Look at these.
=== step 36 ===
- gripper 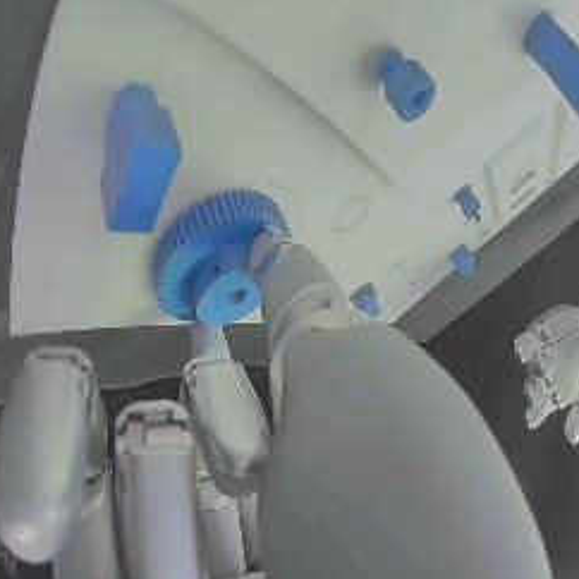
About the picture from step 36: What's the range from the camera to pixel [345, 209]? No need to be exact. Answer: 7 inches
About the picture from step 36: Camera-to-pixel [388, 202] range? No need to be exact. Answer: 7 inches
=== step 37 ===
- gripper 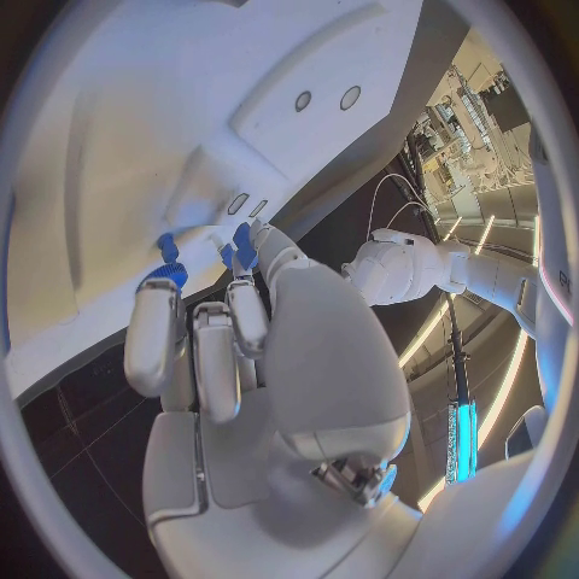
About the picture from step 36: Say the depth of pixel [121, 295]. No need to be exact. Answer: 5 inches
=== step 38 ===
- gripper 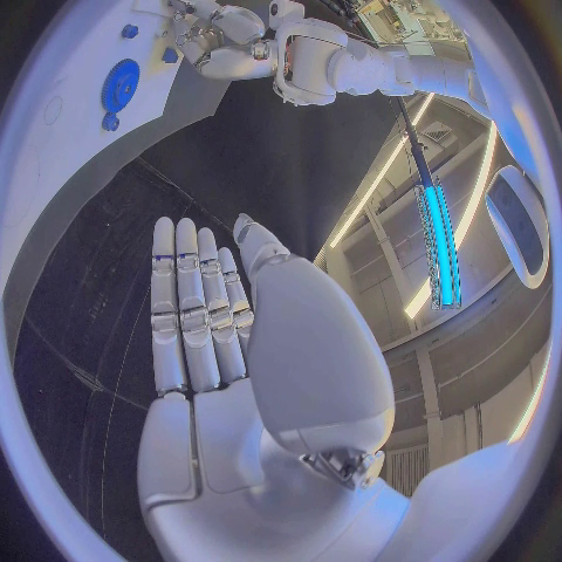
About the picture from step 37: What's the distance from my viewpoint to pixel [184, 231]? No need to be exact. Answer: 5 inches
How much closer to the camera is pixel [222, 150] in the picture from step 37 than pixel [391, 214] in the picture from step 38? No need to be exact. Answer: 96 inches
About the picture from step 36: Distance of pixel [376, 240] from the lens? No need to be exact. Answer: 8 inches
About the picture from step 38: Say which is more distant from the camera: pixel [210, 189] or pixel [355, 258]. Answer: pixel [355, 258]
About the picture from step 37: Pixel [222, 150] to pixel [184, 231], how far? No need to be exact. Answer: 3 inches
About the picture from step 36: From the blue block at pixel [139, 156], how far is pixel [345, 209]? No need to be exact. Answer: 5 inches
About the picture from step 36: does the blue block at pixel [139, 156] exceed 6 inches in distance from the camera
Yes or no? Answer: no
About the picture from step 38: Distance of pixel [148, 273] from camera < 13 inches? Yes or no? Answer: no
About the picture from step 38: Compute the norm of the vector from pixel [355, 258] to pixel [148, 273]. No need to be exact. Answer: 122 inches
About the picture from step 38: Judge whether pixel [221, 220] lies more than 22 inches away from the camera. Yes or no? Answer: yes
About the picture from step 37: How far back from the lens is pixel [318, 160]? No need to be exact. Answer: 6 inches
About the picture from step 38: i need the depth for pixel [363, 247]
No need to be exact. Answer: 108 inches
